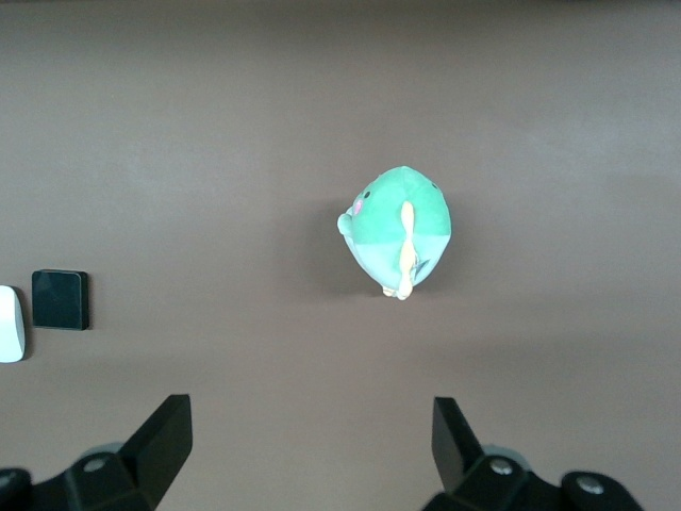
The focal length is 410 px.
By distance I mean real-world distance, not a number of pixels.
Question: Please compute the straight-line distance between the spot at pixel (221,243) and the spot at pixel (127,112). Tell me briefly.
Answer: About 0.223 metres.

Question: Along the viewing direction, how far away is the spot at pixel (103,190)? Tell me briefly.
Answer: Roughly 0.578 metres.

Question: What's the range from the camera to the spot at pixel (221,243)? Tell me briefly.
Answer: Somewhere near 0.582 metres.

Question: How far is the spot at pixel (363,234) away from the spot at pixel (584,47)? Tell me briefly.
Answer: roughly 0.413 metres

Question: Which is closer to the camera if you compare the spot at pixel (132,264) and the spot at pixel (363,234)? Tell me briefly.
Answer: The spot at pixel (363,234), by the look of it.

